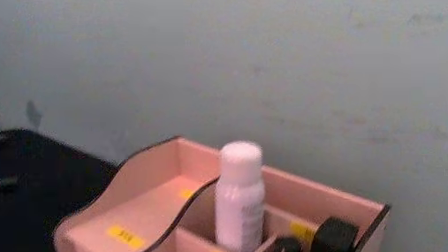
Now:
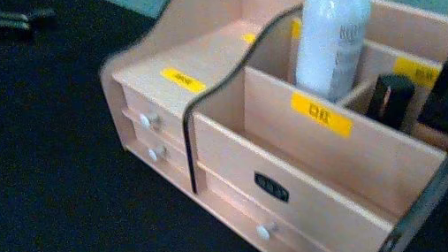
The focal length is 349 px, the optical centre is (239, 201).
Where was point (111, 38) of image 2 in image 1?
[68, 182]
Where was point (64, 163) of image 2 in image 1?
out of view
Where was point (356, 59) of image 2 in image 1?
[260, 223]
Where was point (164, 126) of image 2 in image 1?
out of view
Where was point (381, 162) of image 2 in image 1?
out of view
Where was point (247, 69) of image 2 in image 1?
[177, 231]
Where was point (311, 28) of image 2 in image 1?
[222, 206]
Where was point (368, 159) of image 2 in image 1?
out of view
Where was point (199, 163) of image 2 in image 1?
out of view
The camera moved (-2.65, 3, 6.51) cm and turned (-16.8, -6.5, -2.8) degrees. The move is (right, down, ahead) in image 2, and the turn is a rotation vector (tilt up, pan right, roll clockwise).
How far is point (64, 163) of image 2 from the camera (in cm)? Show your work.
In image 1: out of view, so can't triangulate
Estimated depth ≈ 35.5 cm
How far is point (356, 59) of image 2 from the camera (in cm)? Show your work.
In image 1: (260, 223)
Lens distortion: small
Without the rotation = (260, 223) rotated by (16.8, 6.5, 2.8) degrees = (303, 121)
Parallax in y = 121 − 59 = 62 px
Pixels from centre = 121 − 201 = -80 px
Depth = (focal length × move down − pixels from centre × move ahead) ÷ parallax = (349 × 3 − (-80) × 6.51) ÷ 62 = (1047 − (-520.8)) ÷ 62 = 1567.8 ÷ 62 = 25.3 cm
